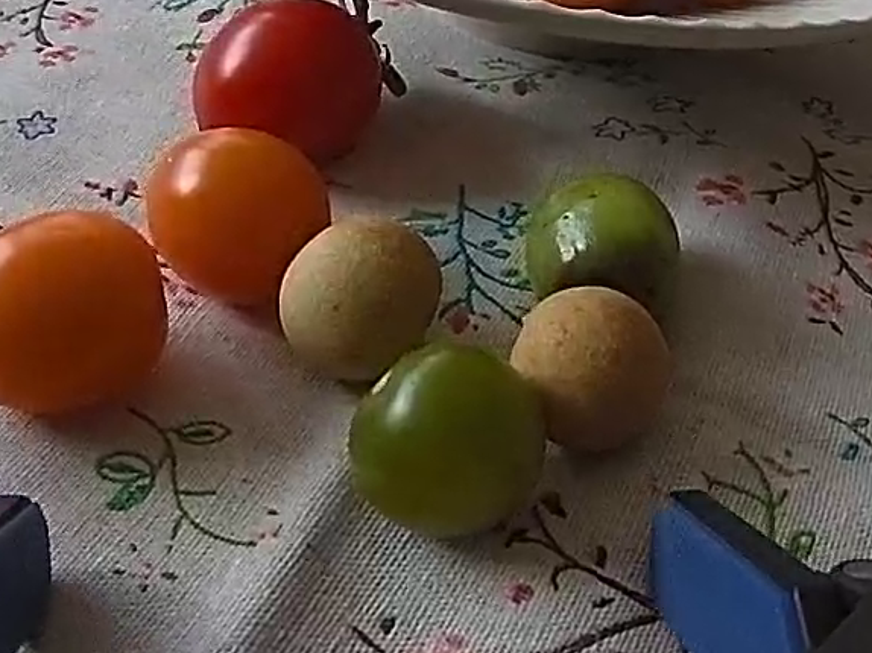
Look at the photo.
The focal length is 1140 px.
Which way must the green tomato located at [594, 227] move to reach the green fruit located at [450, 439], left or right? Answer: left
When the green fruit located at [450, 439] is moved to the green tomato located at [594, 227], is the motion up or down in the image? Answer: up
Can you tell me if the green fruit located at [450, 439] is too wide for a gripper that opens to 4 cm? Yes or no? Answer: no
